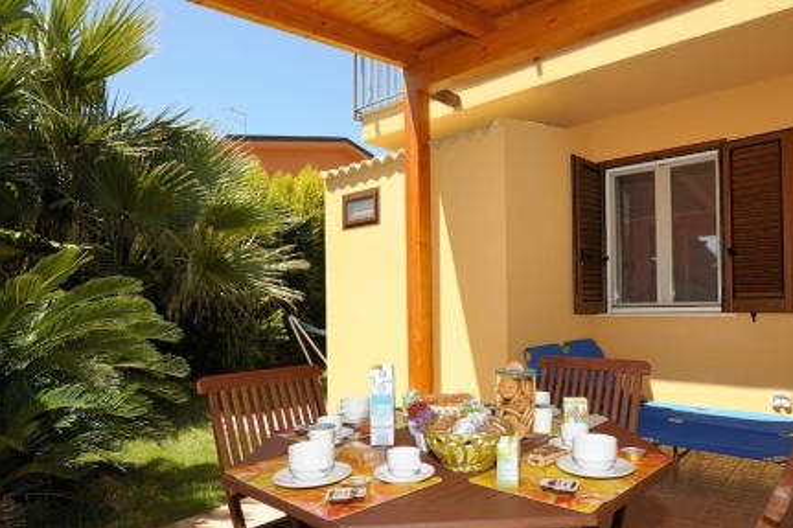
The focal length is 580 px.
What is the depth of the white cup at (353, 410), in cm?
219.7
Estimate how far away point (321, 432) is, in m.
1.64
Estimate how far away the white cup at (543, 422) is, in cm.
204.7
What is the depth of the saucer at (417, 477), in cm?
156.8
